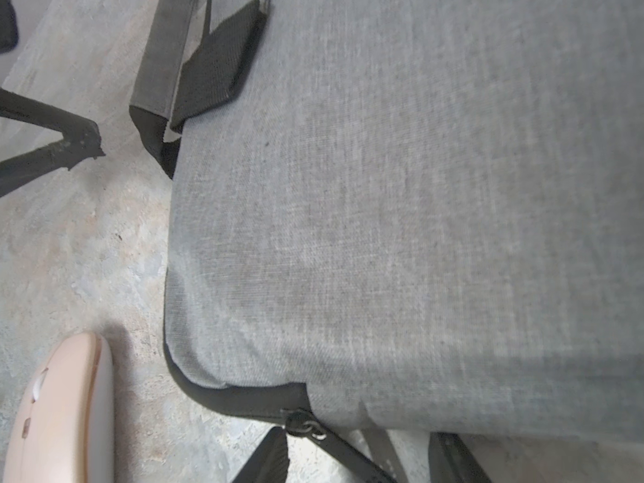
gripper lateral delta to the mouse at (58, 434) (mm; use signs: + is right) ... -138
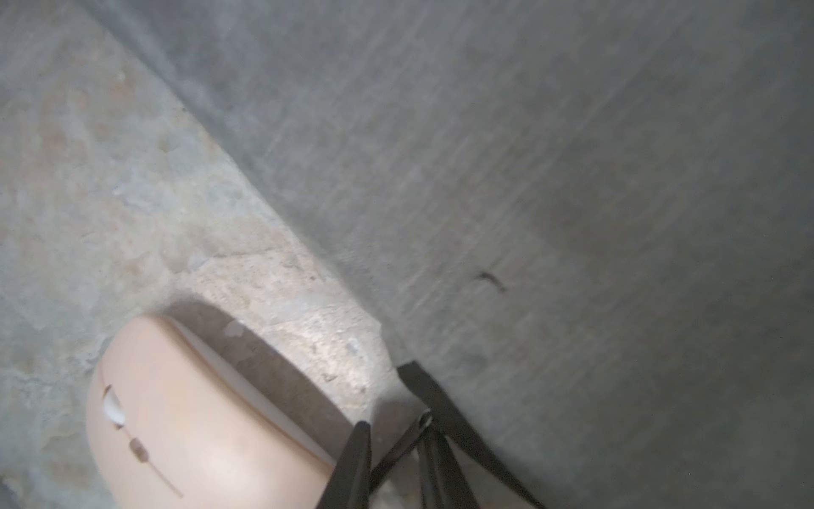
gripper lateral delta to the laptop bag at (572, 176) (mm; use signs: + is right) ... 41
